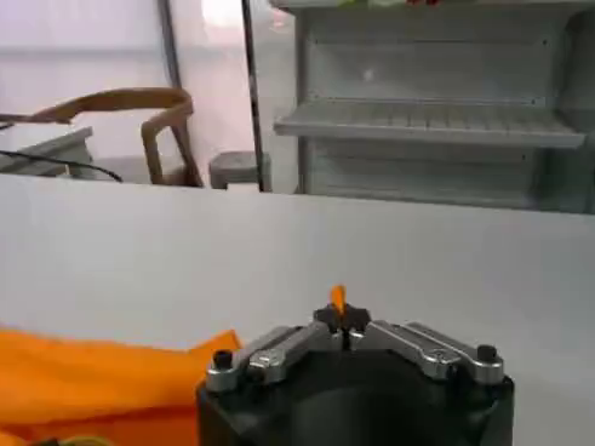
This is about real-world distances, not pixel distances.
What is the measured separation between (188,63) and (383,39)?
3.202 feet

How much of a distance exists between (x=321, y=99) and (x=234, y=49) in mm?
560

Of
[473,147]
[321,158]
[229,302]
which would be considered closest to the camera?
[229,302]

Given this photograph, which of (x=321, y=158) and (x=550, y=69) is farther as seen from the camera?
(x=321, y=158)

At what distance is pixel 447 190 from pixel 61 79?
2.039 metres

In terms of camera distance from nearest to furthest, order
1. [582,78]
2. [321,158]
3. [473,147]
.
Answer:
[582,78] → [473,147] → [321,158]

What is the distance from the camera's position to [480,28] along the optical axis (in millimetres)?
1297

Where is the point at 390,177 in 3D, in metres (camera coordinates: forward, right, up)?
(1.599, 0.378, 0.183)

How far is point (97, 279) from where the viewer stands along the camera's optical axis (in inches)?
16.67

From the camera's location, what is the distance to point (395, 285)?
380mm

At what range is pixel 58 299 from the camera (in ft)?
1.295

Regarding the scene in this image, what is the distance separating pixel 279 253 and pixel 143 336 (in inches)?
6.37

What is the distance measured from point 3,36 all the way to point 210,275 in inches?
97.91

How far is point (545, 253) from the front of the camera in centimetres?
41.1

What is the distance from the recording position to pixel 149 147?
1472 mm

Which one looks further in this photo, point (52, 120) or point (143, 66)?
point (143, 66)

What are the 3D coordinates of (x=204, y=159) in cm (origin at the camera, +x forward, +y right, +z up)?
(212.5, -47.6, 32.7)

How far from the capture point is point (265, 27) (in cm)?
118.7

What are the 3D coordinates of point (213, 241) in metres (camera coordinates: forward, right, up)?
(0.482, -0.097, -0.022)

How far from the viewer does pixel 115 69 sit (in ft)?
6.856

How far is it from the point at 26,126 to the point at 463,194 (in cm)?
143.6

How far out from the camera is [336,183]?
1687mm

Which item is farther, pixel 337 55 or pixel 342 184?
pixel 342 184
